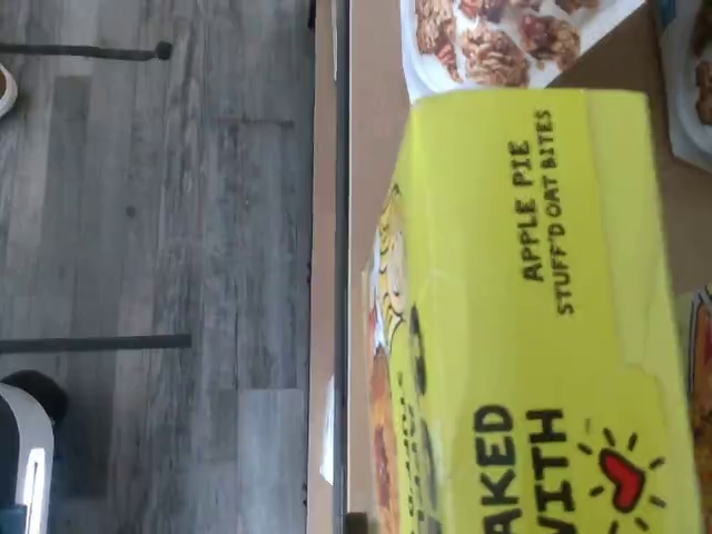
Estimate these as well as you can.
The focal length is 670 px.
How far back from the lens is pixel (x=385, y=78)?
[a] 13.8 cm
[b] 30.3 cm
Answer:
[b] 30.3 cm
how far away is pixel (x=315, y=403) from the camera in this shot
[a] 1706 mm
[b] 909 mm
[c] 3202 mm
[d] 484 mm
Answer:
[b] 909 mm
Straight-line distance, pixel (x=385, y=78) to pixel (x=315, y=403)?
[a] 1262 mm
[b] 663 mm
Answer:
[b] 663 mm
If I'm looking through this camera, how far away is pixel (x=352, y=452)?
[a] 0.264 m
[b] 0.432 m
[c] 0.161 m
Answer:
[a] 0.264 m
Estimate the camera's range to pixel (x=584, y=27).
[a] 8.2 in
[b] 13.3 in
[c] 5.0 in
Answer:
[a] 8.2 in
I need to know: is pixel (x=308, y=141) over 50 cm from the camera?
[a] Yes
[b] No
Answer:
[a] Yes
